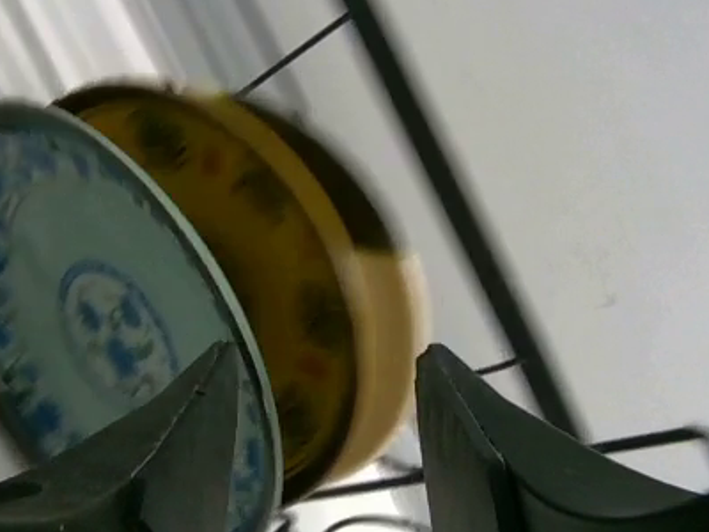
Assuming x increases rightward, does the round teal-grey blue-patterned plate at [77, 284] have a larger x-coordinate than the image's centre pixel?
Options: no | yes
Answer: no
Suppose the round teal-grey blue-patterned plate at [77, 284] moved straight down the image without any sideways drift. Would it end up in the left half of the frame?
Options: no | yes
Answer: yes
